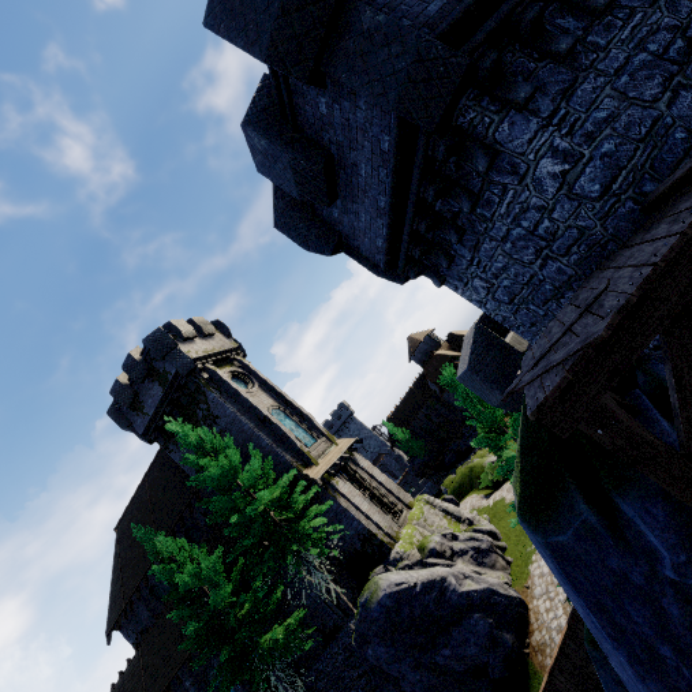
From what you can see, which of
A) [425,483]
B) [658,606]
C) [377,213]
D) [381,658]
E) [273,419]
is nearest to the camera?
[658,606]

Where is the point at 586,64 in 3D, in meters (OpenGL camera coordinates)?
(3.12, 3.66, -5.41)

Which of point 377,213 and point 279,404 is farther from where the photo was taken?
point 279,404

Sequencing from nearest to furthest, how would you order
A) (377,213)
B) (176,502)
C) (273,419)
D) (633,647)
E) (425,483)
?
(633,647), (377,213), (273,419), (176,502), (425,483)

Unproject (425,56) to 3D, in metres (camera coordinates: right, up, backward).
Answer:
(0.95, 3.48, -4.98)

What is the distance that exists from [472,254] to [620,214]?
299 centimetres

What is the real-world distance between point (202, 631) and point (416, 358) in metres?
50.0

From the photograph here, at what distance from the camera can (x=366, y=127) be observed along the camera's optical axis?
6.18 meters

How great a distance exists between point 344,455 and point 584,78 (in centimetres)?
2673

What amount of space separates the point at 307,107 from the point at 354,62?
1568mm

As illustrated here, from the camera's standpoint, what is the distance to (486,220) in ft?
22.8

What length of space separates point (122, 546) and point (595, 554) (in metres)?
38.7

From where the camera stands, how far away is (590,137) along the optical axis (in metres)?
5.10

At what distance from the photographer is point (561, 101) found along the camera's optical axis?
5.27 metres

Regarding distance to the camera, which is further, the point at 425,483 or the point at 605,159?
the point at 425,483

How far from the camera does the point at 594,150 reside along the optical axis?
16.6 feet

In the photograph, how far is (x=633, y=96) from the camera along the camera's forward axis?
524 centimetres

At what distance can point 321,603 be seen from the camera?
78.6ft

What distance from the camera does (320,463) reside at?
28155 mm

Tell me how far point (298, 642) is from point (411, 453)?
4639 centimetres

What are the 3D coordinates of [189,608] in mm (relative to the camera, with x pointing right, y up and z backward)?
(-7387, -12220, -21573)

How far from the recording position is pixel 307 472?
26757mm
